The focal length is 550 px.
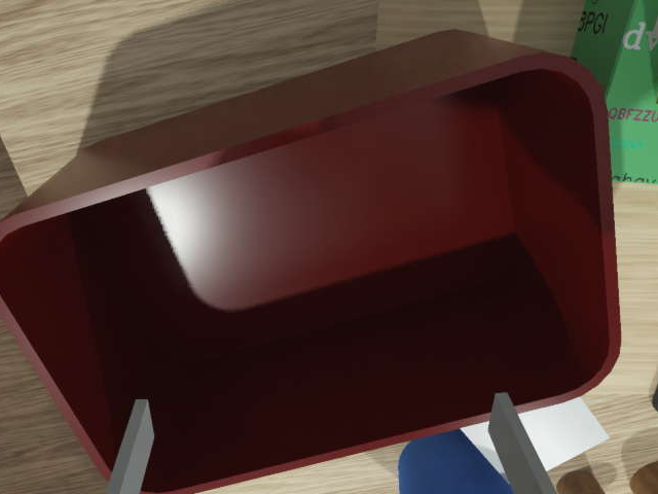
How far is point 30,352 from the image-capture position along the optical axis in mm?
189

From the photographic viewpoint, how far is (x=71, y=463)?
1.24 m

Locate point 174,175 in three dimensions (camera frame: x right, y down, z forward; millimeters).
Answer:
(-47, -22, 166)

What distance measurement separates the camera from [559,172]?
20.6cm

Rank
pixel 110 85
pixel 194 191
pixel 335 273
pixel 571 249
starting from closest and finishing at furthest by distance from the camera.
pixel 571 249, pixel 110 85, pixel 194 191, pixel 335 273

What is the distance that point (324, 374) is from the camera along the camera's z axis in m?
0.26

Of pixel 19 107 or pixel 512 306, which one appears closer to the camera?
pixel 19 107

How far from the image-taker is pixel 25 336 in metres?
0.19

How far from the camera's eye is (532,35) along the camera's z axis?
24.5cm

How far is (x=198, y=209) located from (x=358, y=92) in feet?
0.37

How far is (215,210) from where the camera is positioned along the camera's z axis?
26.3 cm

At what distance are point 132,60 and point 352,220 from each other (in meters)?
0.12

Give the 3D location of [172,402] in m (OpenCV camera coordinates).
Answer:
(-0.077, 0.077, 0.270)

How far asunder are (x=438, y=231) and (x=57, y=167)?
18.5 cm

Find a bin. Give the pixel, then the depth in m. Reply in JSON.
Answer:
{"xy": [324, 262], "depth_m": 0.280}

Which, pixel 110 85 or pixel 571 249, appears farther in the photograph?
pixel 110 85

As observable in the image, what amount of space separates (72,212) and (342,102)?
14.2 cm

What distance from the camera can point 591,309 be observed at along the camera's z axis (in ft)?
0.70
